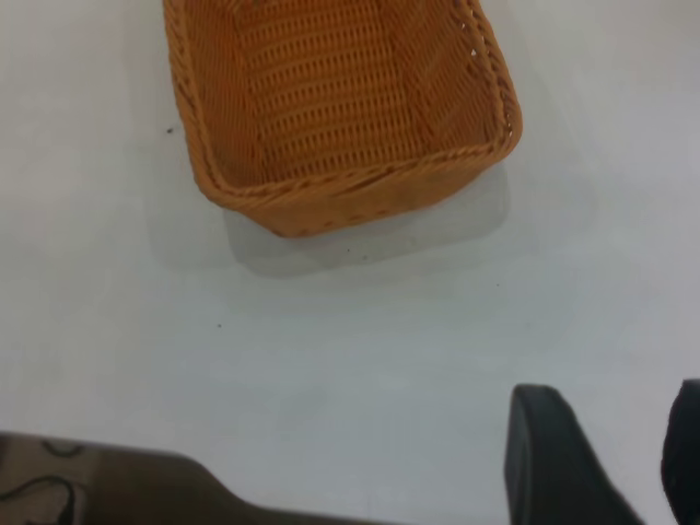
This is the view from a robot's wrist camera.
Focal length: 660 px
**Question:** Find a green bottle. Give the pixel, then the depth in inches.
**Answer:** Not visible.

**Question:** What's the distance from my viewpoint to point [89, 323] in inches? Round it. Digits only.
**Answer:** 18

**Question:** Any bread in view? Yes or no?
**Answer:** No.

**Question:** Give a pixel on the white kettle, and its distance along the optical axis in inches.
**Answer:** Not found.

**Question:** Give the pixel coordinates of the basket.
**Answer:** [361, 190]

